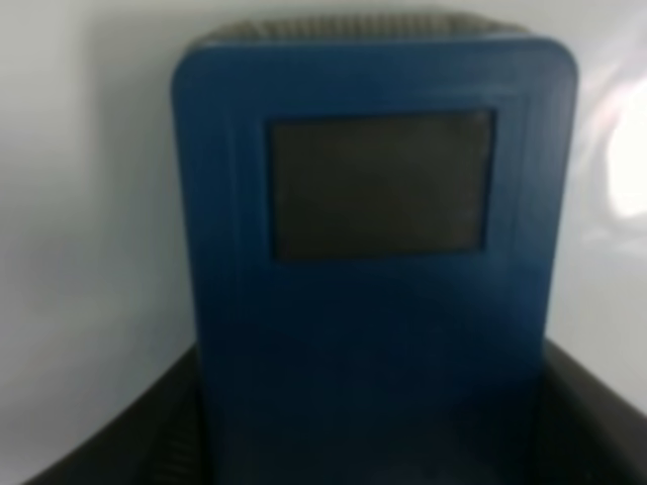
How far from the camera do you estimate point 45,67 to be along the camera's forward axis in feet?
0.403

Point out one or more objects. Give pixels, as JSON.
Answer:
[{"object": "eraser", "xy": [374, 243]}]

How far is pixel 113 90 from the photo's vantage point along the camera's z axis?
0.126 meters

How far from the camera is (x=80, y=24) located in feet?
0.399

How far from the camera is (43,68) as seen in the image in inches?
4.84

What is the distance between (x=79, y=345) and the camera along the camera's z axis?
0.472ft

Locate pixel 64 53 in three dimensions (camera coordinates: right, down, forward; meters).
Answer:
(-0.052, -0.038, 0.123)

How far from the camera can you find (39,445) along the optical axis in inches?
5.97

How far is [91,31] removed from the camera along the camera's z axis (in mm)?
122

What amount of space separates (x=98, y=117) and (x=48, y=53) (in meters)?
0.015

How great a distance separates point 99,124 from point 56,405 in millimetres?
69

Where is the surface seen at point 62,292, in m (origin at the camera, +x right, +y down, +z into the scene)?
(-0.060, 0.010, 0.139)

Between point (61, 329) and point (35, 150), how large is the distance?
42mm

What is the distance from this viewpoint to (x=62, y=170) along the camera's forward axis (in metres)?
0.130
